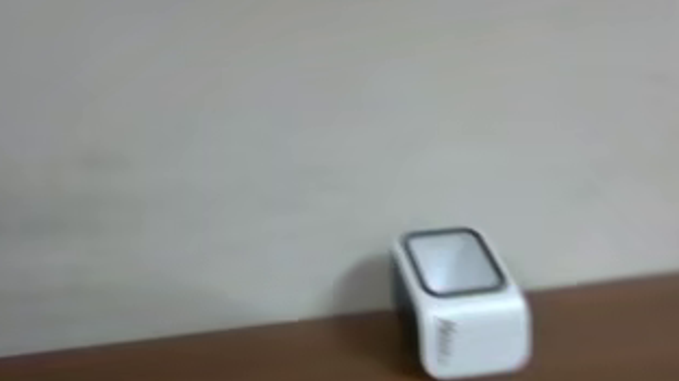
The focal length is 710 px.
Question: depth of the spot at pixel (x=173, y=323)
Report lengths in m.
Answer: Estimated at 0.651 metres.

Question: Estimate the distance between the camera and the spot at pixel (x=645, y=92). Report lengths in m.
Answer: It's about 0.699 metres away.

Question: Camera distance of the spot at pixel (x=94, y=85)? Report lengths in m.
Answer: The depth is 0.581 metres.

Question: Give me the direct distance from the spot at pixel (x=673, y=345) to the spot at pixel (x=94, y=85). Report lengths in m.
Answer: I'd say 0.540 metres.

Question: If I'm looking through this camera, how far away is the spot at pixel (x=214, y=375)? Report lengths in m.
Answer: Somewhere near 0.584 metres.

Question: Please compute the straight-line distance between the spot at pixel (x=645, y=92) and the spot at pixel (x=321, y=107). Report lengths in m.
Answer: The distance is about 0.318 metres.

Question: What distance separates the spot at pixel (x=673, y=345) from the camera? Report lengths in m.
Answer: The spot at pixel (x=673, y=345) sits about 0.618 metres away.

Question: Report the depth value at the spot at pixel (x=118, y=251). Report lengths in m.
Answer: The spot at pixel (x=118, y=251) sits about 0.621 metres away.

